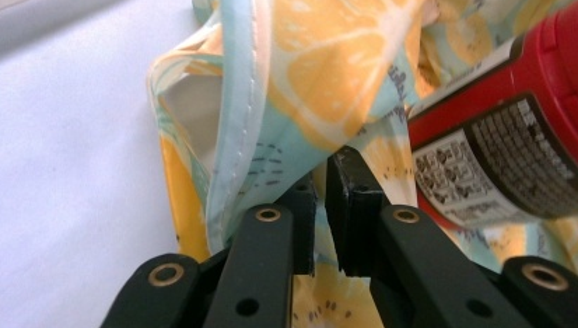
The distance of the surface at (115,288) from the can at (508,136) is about 12.3cm.
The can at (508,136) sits 9.2cm from the camera.
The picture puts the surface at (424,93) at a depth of 15.2cm.
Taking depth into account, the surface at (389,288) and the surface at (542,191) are 6.2cm apart.
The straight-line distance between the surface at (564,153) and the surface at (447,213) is 4.8cm.
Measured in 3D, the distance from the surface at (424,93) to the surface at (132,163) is 13.6cm.
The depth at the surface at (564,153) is 8.2cm.
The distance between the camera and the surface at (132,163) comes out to 9.4cm.
